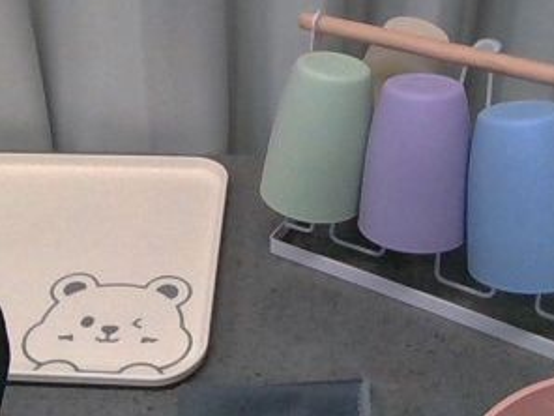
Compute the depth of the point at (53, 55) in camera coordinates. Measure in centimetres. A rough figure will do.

Around 69 centimetres.

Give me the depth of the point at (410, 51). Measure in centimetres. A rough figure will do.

Around 54 centimetres.

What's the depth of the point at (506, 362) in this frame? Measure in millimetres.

Around 514 millimetres.

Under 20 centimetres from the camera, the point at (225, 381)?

No.

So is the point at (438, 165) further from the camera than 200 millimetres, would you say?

Yes.

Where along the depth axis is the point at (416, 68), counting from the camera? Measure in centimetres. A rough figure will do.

Around 54 centimetres.

